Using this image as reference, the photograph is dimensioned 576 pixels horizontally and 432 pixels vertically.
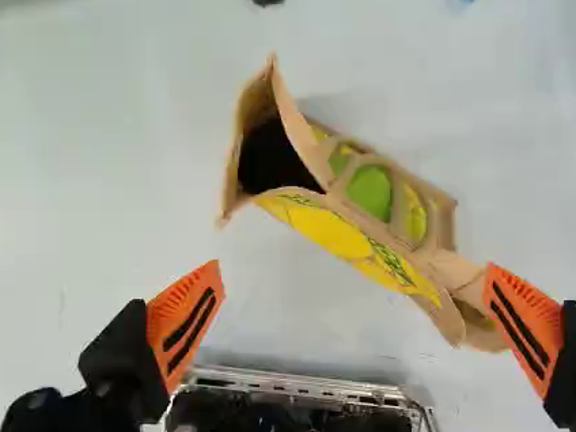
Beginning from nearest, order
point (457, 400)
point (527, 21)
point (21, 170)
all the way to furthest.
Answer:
1. point (527, 21)
2. point (457, 400)
3. point (21, 170)

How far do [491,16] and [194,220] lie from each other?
0.78m

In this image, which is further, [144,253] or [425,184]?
[144,253]

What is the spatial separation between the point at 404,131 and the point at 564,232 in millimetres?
434

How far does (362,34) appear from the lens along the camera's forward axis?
2.139ft

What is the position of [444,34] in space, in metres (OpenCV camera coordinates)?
(0.329, -0.385, 0.618)

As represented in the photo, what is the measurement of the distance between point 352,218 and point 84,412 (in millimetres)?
341

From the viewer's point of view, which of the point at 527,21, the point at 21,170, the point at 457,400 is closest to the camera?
the point at 527,21

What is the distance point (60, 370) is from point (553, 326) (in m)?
1.06

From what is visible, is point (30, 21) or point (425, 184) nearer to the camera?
point (425, 184)

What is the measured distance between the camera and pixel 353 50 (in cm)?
66.0

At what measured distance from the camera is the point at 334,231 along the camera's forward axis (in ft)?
1.96

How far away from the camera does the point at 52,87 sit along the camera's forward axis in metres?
0.80

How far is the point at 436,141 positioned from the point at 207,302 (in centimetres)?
63.1

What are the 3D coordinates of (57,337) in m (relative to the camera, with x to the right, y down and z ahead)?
(-0.527, 0.283, 0.884)

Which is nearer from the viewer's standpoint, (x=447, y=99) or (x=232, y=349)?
(x=447, y=99)

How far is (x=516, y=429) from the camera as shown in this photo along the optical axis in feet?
2.31

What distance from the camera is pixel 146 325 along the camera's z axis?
0.14 metres

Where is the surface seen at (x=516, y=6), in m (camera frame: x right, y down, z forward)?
(0.480, -0.447, 0.583)

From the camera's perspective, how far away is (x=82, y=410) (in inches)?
4.69

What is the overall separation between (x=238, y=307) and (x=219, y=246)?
14.6 centimetres

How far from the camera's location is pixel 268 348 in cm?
78.4

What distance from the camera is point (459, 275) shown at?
40.9 cm
